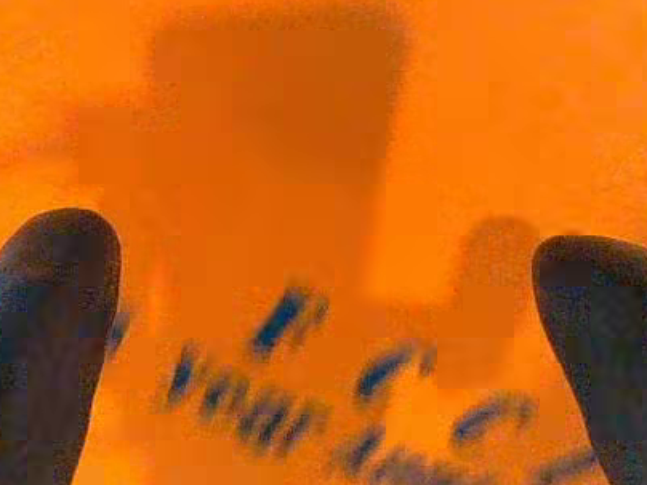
What is the Euclidean distance between the spot at pixel column 407, row 365 and the orange cloth at pixel column 317, row 66?
(A) 147 mm
(B) 19 mm
(C) 37 mm
(D) 74 mm
-> (D)
Looking at this photo, what's the depth of the orange cloth at pixel column 317, row 66?
(A) 60 mm
(B) 30 mm
(C) 120 mm
(D) 15 mm
-> (C)
How far off is the spot at pixel column 354, row 74 from the spot at pixel column 189, row 344?
(A) 141 mm
(B) 265 mm
(C) 40 mm
(D) 75 mm
-> (D)
